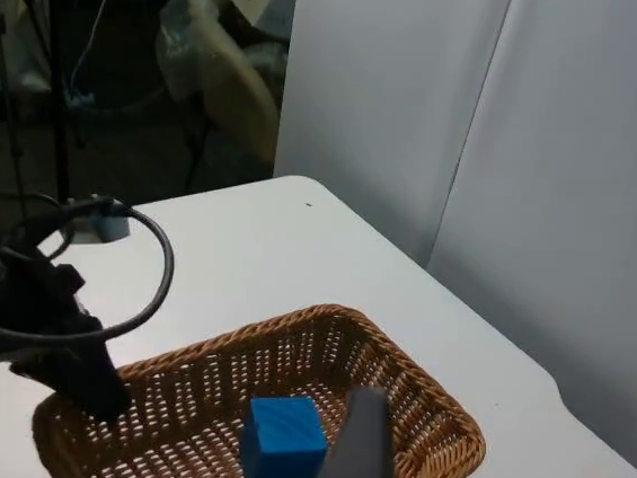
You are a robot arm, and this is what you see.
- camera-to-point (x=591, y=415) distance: 79.1 centimetres
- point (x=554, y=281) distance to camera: 80.1 centimetres
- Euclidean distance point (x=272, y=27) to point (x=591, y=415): 157.4 centimetres
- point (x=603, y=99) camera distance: 70.6 centimetres
